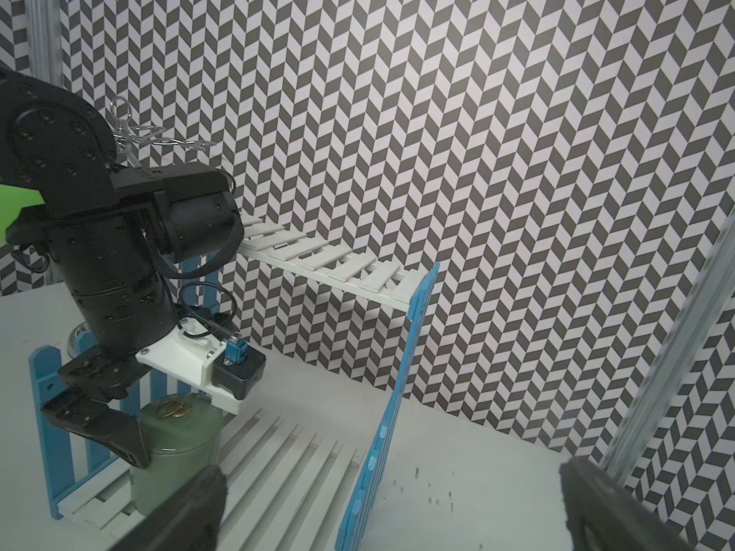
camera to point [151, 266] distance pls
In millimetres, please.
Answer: 266 mm
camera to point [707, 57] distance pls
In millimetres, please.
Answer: 433 mm
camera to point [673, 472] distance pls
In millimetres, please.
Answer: 469 mm
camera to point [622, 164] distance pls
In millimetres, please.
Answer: 480 mm
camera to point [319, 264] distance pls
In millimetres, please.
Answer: 335 mm
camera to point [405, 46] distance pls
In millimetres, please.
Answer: 503 mm
